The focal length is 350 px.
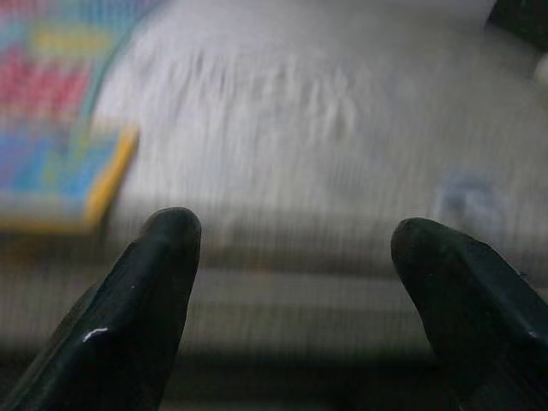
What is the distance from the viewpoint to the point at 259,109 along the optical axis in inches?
20.85

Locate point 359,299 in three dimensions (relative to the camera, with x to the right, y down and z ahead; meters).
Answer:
(0.081, 0.093, 0.339)

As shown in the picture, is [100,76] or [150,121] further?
[100,76]

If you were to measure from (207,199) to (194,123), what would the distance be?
5.83 inches

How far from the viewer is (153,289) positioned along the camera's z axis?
0.213ft

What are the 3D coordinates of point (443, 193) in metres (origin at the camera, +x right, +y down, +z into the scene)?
(0.224, -0.014, 0.463)

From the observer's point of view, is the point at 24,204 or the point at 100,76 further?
the point at 100,76

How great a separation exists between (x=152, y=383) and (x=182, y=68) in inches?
23.15

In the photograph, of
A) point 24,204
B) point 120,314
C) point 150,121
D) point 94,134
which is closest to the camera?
point 120,314

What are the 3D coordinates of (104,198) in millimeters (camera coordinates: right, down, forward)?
(-152, -5, 309)

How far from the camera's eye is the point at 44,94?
424 mm

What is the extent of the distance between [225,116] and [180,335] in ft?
1.43

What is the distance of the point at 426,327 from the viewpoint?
8.4 centimetres

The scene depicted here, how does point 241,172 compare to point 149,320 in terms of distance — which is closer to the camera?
point 149,320

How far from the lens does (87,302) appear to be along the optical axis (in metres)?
0.06

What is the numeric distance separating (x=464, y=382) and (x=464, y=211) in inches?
16.75

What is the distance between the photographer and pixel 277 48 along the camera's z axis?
0.77 m

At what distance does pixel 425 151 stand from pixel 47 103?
0.52m

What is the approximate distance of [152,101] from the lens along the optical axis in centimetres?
47.5

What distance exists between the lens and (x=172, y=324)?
0.08 m

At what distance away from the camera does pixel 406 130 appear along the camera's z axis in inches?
23.20

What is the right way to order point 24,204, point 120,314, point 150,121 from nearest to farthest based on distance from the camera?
point 120,314
point 24,204
point 150,121

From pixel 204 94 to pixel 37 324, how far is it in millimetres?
361
